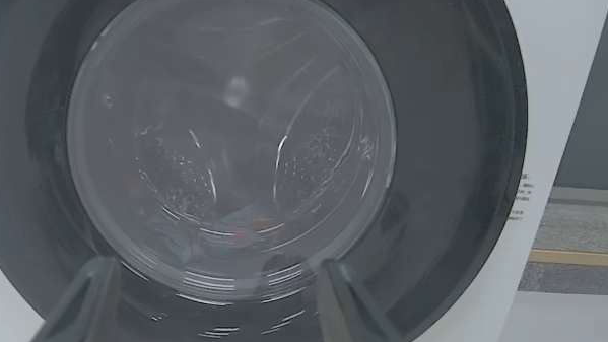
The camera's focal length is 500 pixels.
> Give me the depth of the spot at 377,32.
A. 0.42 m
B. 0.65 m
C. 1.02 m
A
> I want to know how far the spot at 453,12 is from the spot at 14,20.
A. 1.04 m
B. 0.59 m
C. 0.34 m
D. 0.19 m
C
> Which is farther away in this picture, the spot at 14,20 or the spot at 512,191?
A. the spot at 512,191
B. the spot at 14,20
A
